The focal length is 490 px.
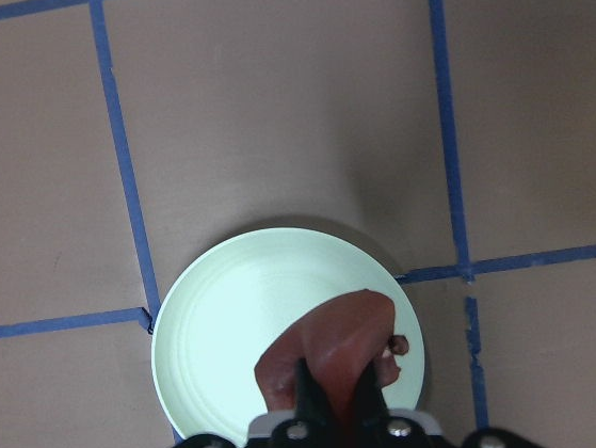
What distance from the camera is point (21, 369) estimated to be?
15.84 inches

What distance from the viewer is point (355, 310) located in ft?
0.540

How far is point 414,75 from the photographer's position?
35.5 centimetres

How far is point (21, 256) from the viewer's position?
0.390 m

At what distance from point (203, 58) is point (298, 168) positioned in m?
0.106

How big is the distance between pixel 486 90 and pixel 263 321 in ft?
0.780

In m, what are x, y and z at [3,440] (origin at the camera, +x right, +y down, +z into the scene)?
(-0.246, 0.180, 0.412)

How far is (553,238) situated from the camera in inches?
14.45

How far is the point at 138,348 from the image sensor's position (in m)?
0.396

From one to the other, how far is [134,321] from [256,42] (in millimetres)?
235

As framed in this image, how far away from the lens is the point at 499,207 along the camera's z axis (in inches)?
14.40

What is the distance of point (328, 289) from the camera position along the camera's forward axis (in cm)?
37.7

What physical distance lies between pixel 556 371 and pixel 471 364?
0.211 ft

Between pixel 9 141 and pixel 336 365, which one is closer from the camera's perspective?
pixel 336 365

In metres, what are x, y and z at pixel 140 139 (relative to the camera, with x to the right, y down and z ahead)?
(-0.119, -0.064, 0.372)

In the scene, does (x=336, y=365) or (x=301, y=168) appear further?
(x=301, y=168)

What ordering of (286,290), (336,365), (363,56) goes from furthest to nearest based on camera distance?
(286,290), (363,56), (336,365)

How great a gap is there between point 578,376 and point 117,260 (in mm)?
367

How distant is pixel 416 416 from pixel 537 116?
29.9cm

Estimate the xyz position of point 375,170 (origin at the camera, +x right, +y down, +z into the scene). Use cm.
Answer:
(5.8, -4.0, 36.7)

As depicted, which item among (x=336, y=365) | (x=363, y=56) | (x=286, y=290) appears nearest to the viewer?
(x=336, y=365)

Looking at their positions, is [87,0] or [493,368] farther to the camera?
[493,368]

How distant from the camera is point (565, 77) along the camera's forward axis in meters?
0.350
